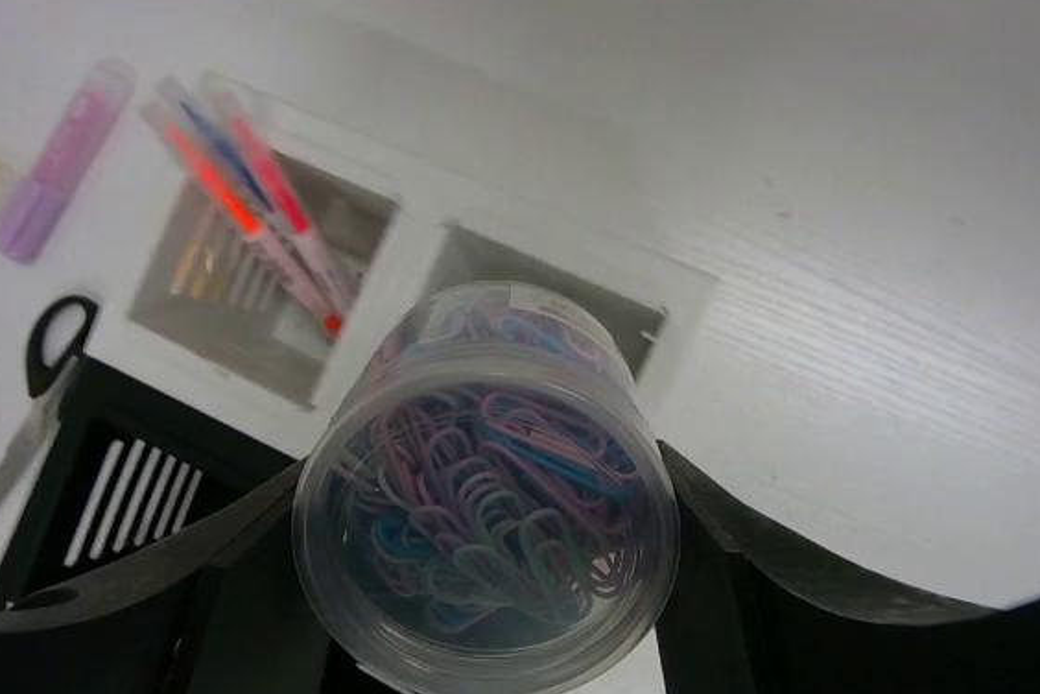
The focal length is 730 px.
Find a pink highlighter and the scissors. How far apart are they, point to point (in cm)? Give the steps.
Pink highlighter: at (32, 211), depth ≈ 38.3 cm
Scissors: at (48, 381), depth ≈ 38.8 cm
Offset across the image ≈ 9.1 cm
Depth offset = 38.8 - 38.3 = 0.5 cm
Total distance = √(offset across the image² + depth offset²) = √(9.1² + 0.5²) = 9.1 cm
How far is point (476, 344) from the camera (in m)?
0.119
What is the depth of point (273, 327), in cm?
34.4
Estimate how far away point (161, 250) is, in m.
0.250
